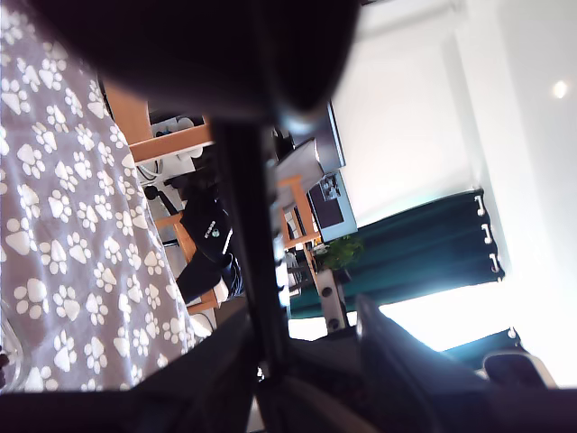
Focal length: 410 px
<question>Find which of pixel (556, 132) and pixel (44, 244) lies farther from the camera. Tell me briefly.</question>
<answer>Pixel (556, 132), it's more distant.</answer>
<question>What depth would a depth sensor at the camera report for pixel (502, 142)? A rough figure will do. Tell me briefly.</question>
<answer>Approximately 3.1 metres.</answer>
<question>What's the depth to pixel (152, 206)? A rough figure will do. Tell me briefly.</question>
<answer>Around 2.4 metres.</answer>
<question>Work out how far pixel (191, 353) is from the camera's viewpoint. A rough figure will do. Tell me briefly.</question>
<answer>Looks like 0.1 metres.</answer>
